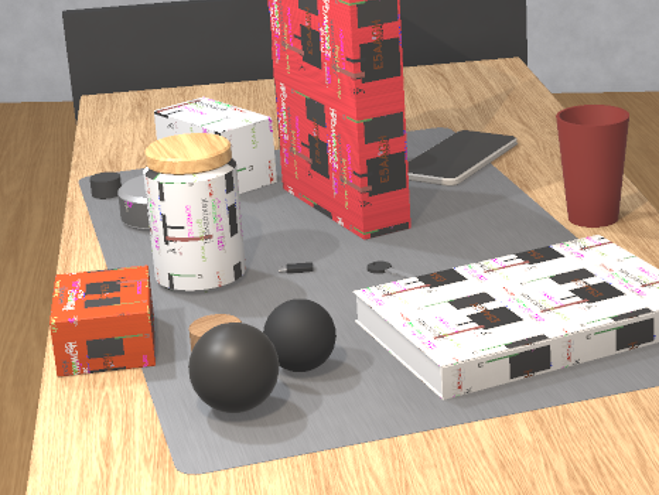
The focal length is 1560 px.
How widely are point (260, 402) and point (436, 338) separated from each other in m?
0.146

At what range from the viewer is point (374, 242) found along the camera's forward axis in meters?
1.462

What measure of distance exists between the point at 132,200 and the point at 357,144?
237 millimetres

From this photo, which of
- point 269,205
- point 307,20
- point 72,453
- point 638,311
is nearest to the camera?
point 72,453

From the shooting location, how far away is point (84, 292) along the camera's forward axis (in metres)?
1.274

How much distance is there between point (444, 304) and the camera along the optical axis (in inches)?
49.29

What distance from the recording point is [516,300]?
1.250m

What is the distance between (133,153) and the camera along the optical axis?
1763mm

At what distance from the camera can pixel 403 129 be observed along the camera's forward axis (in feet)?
4.760

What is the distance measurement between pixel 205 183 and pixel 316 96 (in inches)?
8.00

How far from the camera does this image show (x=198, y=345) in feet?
3.753

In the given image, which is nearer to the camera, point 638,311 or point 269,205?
point 638,311

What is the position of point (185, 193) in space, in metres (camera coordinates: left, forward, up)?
(0.122, 1.336, 0.047)

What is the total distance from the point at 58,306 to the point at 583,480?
45.2 cm

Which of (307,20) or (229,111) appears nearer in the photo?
(307,20)

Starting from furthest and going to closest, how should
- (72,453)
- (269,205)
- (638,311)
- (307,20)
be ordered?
1. (269,205)
2. (307,20)
3. (638,311)
4. (72,453)

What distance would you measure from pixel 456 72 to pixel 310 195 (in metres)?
0.502

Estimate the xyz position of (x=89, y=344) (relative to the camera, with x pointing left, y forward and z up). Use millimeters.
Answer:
(188, 1233, -76)

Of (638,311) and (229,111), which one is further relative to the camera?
(229,111)

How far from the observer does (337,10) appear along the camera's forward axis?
4.624ft

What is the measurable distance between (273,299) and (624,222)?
35.4 centimetres

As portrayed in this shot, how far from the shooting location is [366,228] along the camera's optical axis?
4.809 feet

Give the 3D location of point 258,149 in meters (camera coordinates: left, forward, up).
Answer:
(0.074, 1.610, 0.102)
